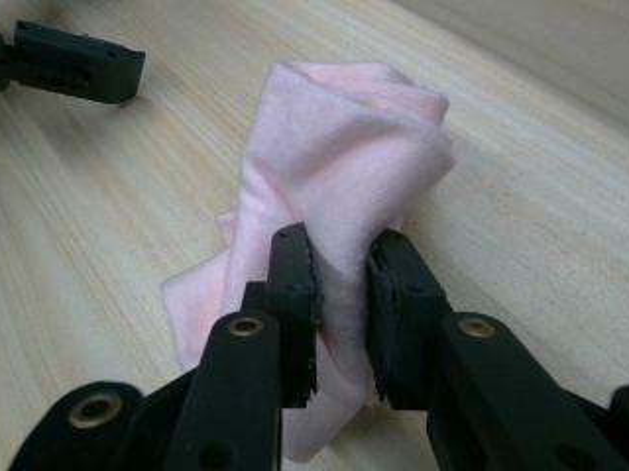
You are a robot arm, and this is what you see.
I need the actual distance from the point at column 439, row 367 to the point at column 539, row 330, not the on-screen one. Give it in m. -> 0.053
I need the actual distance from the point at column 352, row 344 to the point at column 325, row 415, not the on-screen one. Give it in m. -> 0.016
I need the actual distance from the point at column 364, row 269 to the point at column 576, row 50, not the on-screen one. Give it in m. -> 0.103
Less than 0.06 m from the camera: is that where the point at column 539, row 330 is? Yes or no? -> no
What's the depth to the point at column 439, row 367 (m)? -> 0.068
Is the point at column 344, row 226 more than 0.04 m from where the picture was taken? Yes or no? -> yes
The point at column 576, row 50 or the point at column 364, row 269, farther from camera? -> point at column 576, row 50
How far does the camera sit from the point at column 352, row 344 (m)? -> 0.086
